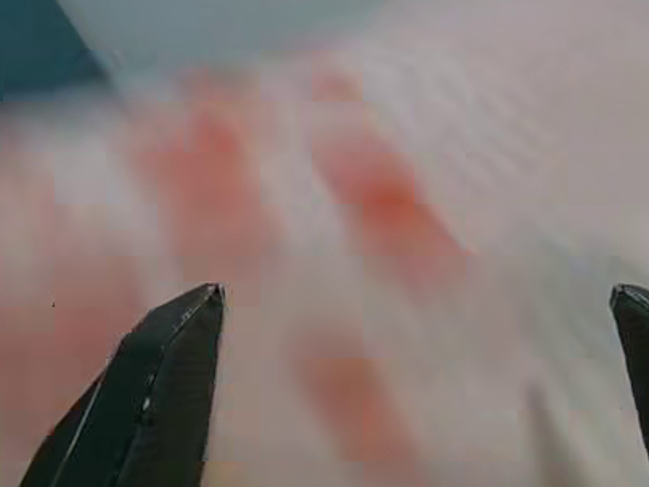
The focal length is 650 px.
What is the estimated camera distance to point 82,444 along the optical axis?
0.075 metres

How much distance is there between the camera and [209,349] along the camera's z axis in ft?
0.341

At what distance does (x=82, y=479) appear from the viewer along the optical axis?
0.071 m

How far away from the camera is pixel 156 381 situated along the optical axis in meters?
0.081

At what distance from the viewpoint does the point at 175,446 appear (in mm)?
86

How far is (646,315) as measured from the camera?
98 mm

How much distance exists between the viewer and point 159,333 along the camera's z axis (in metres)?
0.090

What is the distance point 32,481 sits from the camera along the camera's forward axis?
0.238ft
